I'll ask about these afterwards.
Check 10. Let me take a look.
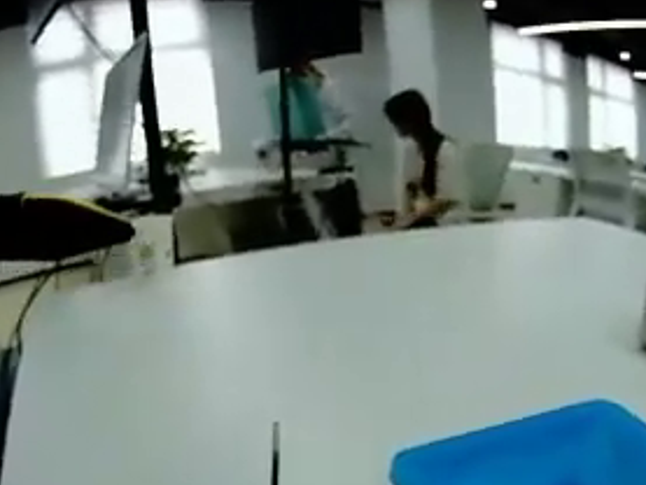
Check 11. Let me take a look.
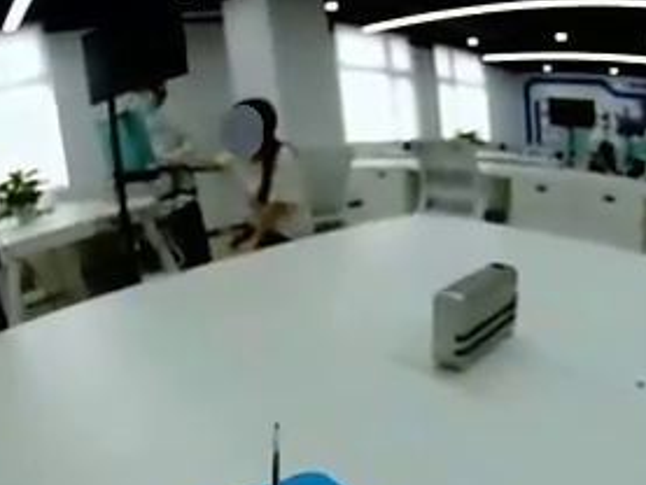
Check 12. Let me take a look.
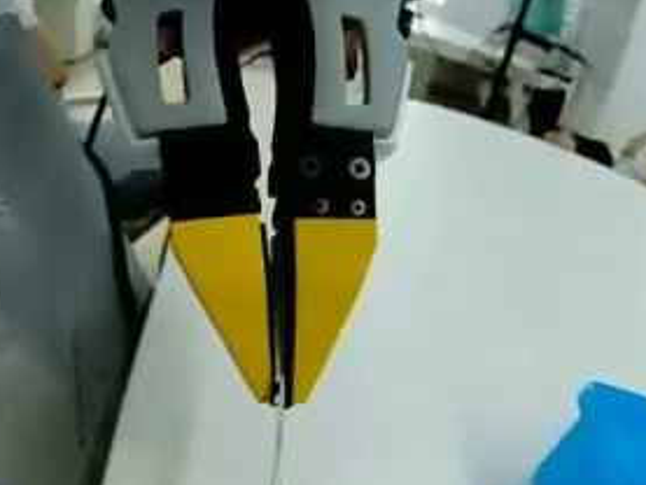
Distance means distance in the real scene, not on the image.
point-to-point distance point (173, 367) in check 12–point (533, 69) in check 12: 215 cm
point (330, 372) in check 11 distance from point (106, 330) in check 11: 31 cm
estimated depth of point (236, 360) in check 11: 44 cm
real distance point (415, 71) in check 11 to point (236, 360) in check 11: 624 cm
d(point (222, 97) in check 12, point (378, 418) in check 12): 14 cm
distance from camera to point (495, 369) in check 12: 24 cm
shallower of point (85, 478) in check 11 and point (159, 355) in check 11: Point (85, 478) in check 11
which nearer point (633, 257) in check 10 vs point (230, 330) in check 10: Point (230, 330) in check 10
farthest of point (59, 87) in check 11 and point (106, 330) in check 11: Point (59, 87) in check 11
